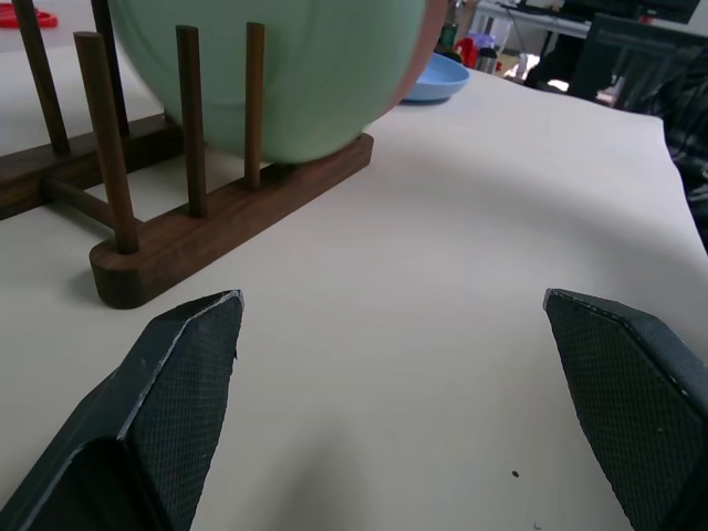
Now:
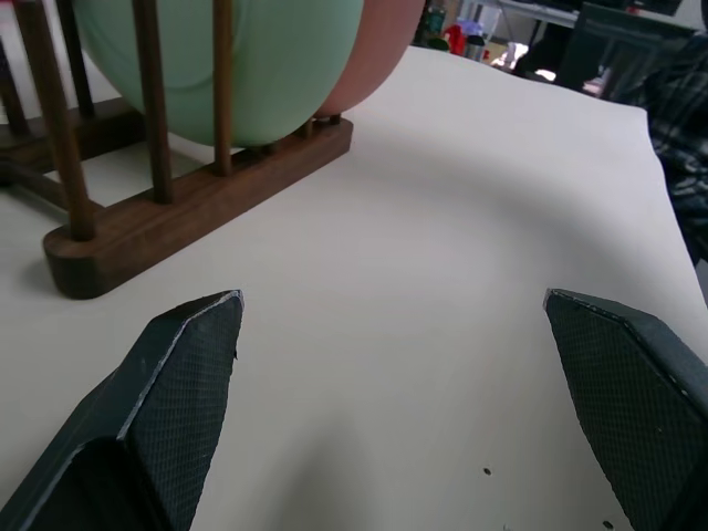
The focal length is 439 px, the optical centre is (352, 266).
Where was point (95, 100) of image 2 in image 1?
[131, 118]
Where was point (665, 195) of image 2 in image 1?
[684, 202]
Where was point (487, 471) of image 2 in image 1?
[515, 474]
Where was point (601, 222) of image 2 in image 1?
[620, 231]
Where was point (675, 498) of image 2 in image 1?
on the gripper
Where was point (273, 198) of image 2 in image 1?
[299, 211]
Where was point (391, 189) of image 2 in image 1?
[412, 201]
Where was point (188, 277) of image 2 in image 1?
[222, 287]
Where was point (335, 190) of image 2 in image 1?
[358, 203]
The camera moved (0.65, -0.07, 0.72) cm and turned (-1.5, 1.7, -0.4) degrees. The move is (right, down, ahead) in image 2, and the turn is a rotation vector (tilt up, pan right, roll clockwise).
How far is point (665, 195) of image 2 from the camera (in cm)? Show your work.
Same point in image 1: (684, 202)
Lens distortion: too large to triangulate
Estimated depth ≈ 37.6 cm
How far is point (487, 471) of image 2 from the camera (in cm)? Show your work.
Same point in image 1: (515, 474)
Lens distortion: small
With the camera's turn undone = (515, 474) rotated by (1.5, -1.7, 0.4) degrees = (497, 459)
Parallax in y = 459 - 471 = -12 px
Pixels from centre = 459 - 266 = 193 px
Depth = (focal length × move down - pixels from centre × move ahead) / parallax = (439 × (-0.07) - 193 × 0.72) / (-12) = (-30.73 - 138.96) / (-12) = -169.69 / (-12) = 14.1 cm
